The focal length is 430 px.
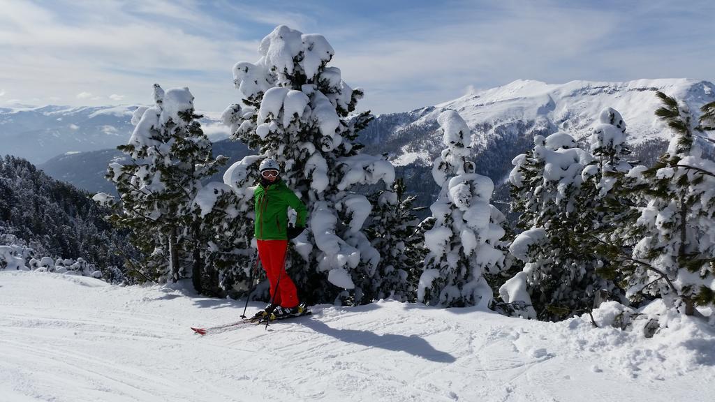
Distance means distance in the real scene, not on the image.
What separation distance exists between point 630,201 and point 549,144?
336 inches

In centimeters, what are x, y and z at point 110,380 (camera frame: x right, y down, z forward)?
(-286, 208, 500)

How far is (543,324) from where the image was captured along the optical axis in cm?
623

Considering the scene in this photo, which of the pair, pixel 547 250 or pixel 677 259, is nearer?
pixel 677 259

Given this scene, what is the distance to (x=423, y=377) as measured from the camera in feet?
16.3

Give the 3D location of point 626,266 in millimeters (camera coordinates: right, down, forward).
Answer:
(3990, 968, 6387)

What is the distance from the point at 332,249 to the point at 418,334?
4.28 m

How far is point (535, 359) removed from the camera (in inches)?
205

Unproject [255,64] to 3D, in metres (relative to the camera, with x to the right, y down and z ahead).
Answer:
(-2.79, -3.75, 11.82)

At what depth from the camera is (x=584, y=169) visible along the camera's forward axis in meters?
13.2

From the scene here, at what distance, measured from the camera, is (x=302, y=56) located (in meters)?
11.2

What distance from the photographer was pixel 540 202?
15859 mm

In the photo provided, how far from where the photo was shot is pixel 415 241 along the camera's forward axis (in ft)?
55.2

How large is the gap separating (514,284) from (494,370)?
1027 cm

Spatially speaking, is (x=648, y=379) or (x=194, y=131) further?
(x=194, y=131)

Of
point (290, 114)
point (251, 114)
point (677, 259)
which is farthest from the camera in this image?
point (251, 114)

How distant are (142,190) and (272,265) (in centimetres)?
803

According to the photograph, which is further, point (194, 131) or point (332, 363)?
point (194, 131)

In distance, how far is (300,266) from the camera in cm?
1152

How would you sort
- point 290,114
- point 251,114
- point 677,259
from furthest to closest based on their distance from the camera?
point 251,114 > point 290,114 > point 677,259

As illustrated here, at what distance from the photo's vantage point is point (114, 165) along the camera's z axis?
13742 mm

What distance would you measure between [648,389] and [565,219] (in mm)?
10816

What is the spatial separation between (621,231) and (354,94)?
792 cm
